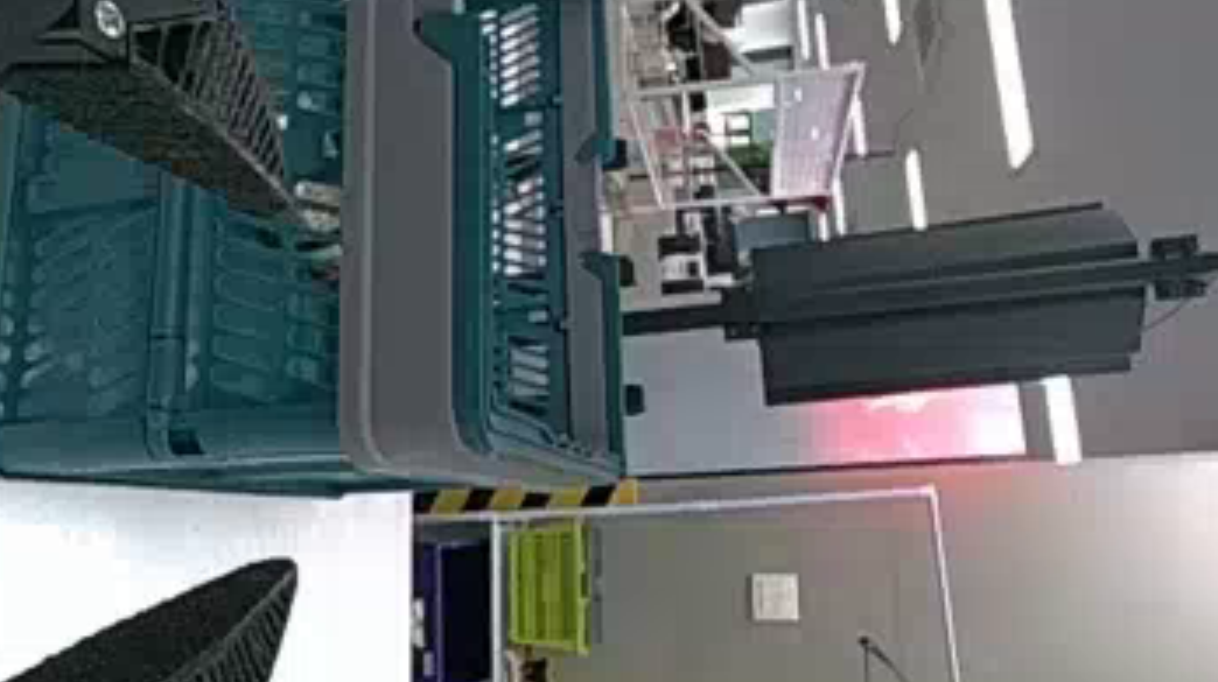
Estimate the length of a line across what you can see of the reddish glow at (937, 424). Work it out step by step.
Real span ≈ 58.4 cm
Endpoints: (814, 431), (1020, 420)
Span in pixels = √((1020 − 814)² + (431 − 420)²) = 206 px
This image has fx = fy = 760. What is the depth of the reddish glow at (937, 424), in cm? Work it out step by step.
Distance from the camera = focal length × real span ÷ span in pixels = 760 × 58.4 ÷ 206 = 215.5 cm
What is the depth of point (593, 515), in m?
2.102
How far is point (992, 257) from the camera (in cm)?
146.5
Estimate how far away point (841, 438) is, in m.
2.264
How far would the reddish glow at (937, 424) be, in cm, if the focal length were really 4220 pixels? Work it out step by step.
Distance from the camera = focal length × real span ÷ span in pixels = 4220 × 58.4 ÷ 206 = 1196.3 cm
